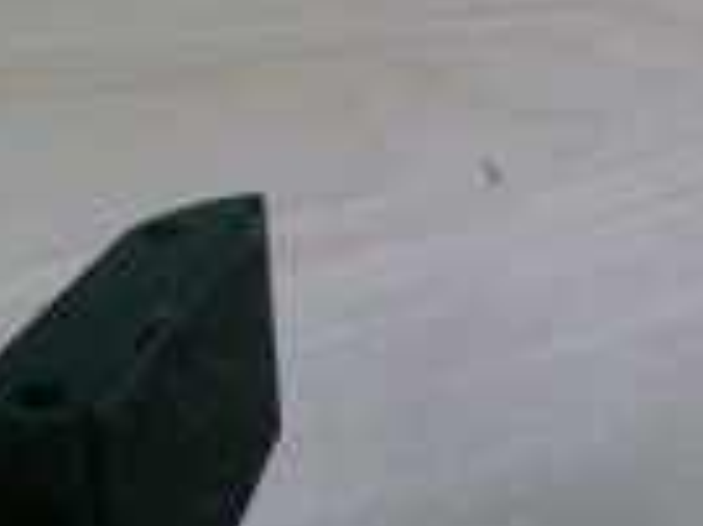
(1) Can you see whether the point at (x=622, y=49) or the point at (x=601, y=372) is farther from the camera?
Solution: the point at (x=622, y=49)
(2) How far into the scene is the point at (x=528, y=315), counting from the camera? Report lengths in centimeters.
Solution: approx. 15.6 centimeters
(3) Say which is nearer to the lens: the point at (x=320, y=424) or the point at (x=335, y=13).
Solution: the point at (x=320, y=424)
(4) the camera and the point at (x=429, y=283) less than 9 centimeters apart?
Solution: no
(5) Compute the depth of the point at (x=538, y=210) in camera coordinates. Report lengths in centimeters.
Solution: approx. 16.4 centimeters
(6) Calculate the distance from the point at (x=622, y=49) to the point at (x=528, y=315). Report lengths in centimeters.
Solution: approx. 5.2 centimeters
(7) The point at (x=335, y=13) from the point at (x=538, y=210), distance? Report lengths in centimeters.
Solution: approx. 5.0 centimeters
